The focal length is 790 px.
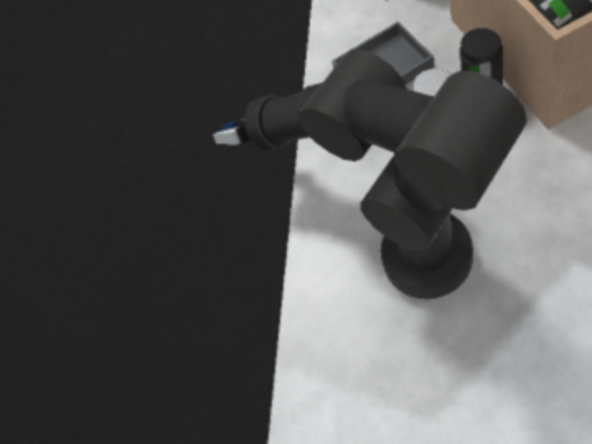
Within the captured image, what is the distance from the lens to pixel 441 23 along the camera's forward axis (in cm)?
139.8

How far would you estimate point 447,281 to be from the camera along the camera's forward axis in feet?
3.671

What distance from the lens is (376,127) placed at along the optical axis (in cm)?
93.3

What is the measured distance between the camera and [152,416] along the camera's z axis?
83.38 inches

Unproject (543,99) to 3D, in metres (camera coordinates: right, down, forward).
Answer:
(0.390, -0.192, 1.197)

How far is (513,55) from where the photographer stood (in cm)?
121.7

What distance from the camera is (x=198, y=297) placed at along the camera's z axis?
2252mm

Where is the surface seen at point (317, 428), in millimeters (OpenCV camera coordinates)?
(33, 275, 1100)

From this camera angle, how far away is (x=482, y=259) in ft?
3.805

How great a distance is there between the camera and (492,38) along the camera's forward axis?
1189 mm

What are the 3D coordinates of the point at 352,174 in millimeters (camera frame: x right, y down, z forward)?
(93, -79, 1283)

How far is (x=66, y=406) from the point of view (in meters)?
2.185
